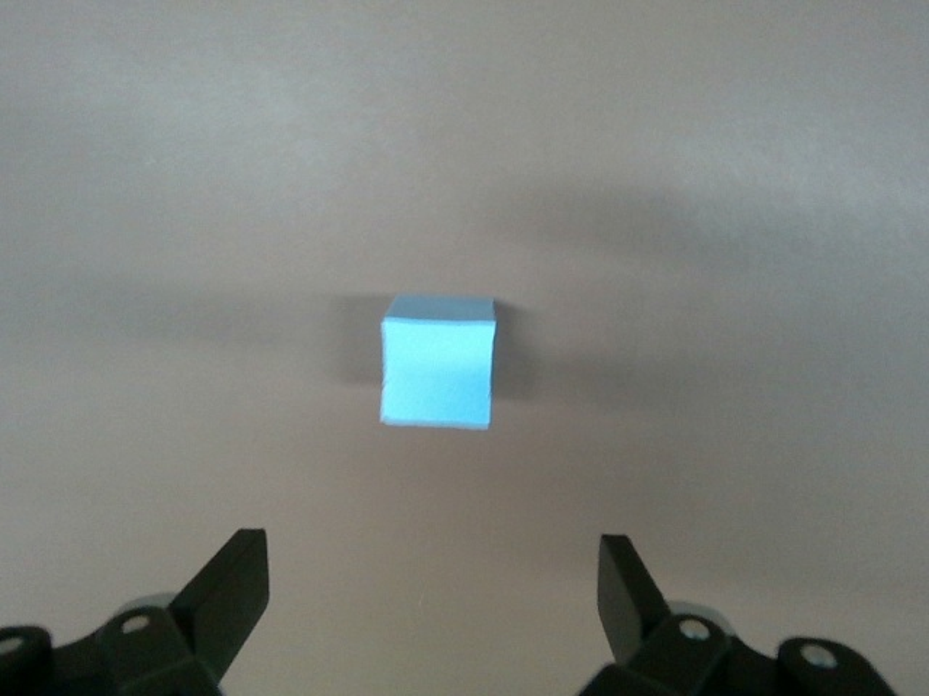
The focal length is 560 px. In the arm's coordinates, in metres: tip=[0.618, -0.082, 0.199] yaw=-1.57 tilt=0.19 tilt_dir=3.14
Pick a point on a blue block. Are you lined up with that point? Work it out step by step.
Blue block: pixel (437, 363)
Spot straight below the gripper: (448, 398)
Offset right in the image ~ -0.005 m
Offset up in the image ~ 0.019 m
Image right, in the arm's axes = (cos(yaw), sin(yaw)) = (cos(-1.57), sin(-1.57)) = (0.001, -1.000)
Image up, in the arm's axes = (-sin(yaw), cos(yaw)) = (1.000, 0.001)
Move = offset right * image right + offset up * image up = -0.005 * (0.001, -1.000) + 0.019 * (1.000, 0.001) = (0.019, 0.005) m
New position = tip + move = (0.618, -0.082) + (0.019, 0.005) = (0.637, -0.077) m
Length of the move = sqrt(0.019**2 + 0.005**2) = 0.01965 m
Lined up (within 0.02 m)? 0.01965 < 0.02, so yes
